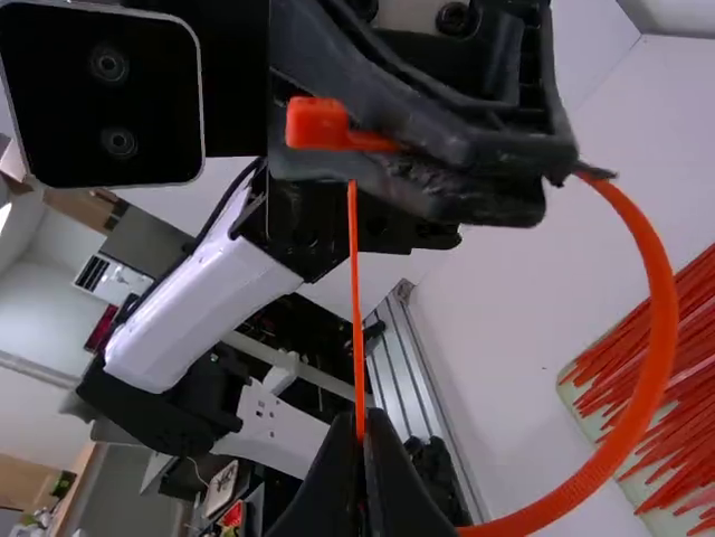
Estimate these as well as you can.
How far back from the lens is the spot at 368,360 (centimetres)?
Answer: 90.7 centimetres from the camera.
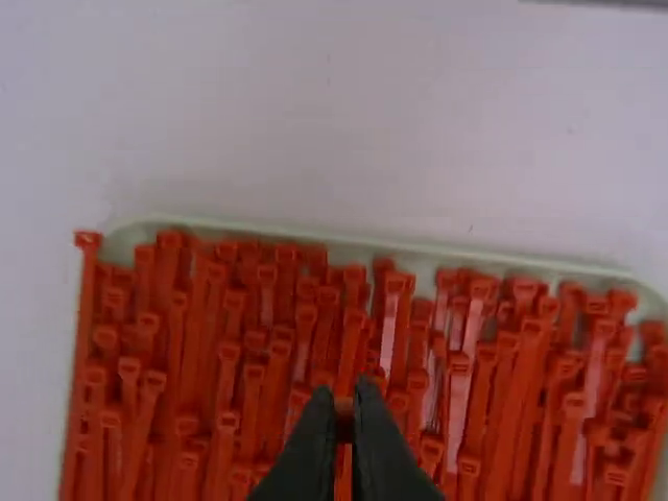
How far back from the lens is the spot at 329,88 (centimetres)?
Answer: 18.7 centimetres from the camera.
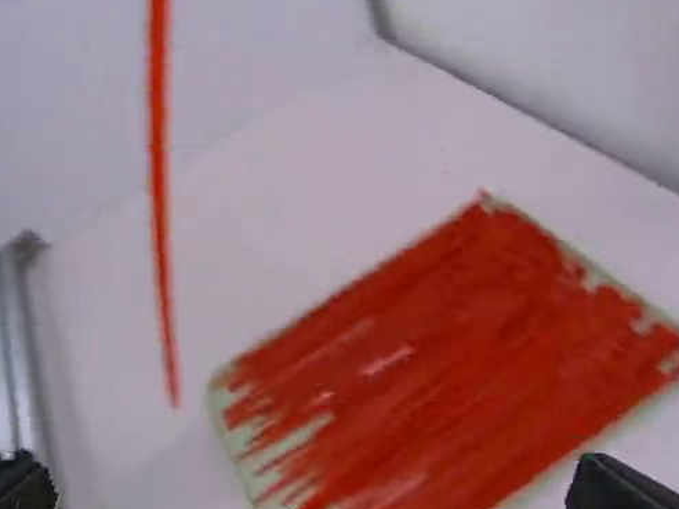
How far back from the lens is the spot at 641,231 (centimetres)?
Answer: 52.7 centimetres from the camera.
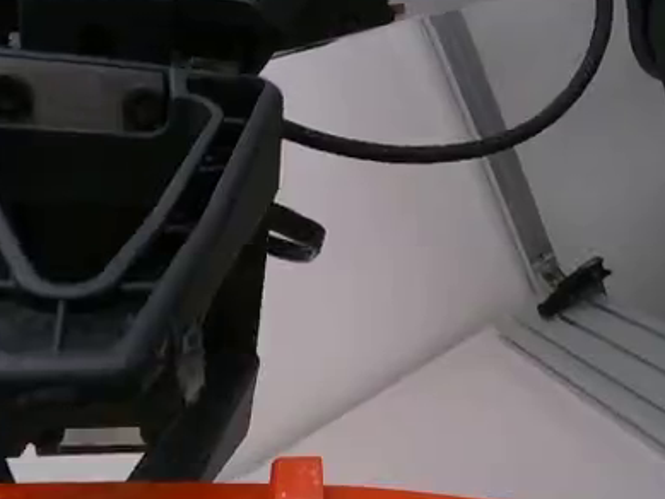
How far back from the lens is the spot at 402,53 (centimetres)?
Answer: 87.7 centimetres from the camera.
